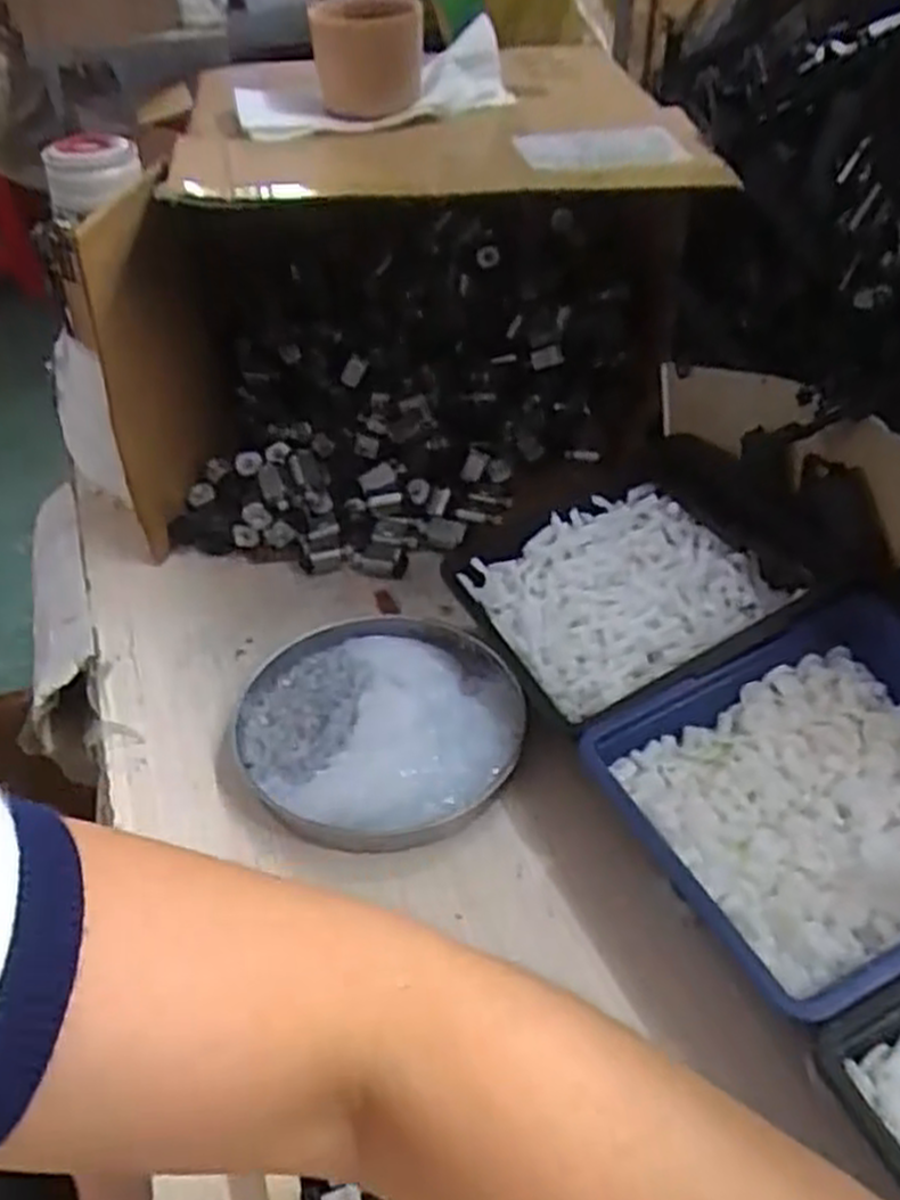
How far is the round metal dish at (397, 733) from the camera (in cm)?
46.8
